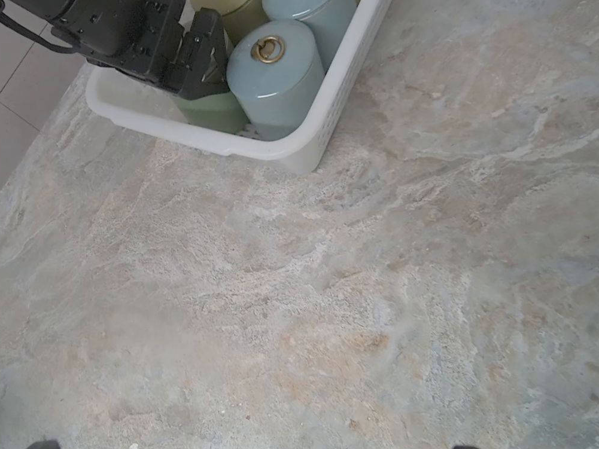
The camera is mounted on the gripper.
The Euclidean distance from the surface at (344,222) to the surface at (239,439) measures 19.9 centimetres.
The camera sees the basket @ (142,116) at a depth of 36.0 centimetres.
The distance from the camera to the surface at (344,222) is 37.9 centimetres.
The distance between the lens and the surface at (437,335) is 32.1 centimetres.
The camera sees the surface at (101,441) at a depth of 37.3 centimetres.
The surface at (239,439) is at a depth of 33.7 centimetres.
Depth-wise, the surface at (186,112) exceeds the surface at (97,15) by 11.7 centimetres.
